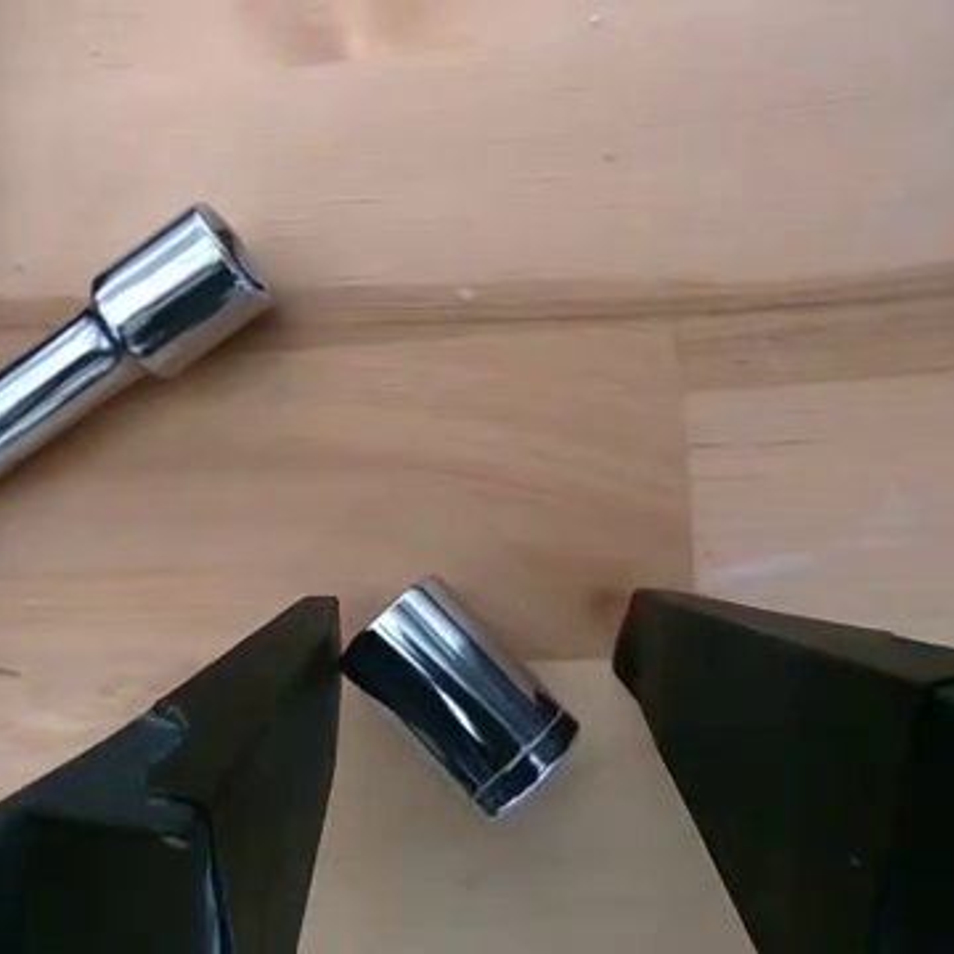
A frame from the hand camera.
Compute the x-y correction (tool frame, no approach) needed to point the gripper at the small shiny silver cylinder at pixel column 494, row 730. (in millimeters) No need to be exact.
Move 0 mm to the right and 8 mm down.
